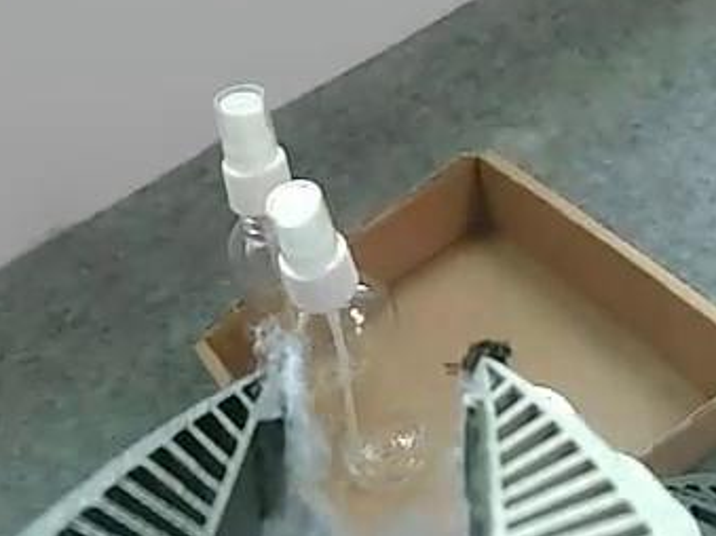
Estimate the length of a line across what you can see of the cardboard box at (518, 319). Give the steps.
Real size ≈ 15.9 cm
Opposite edges: (374, 220), (712, 451)
Size in pixels = sqrt((712 - 374)^2 + (451 - 220)^2) = 409 px
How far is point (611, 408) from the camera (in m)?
0.359
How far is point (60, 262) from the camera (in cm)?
50.5
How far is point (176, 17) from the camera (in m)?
0.489
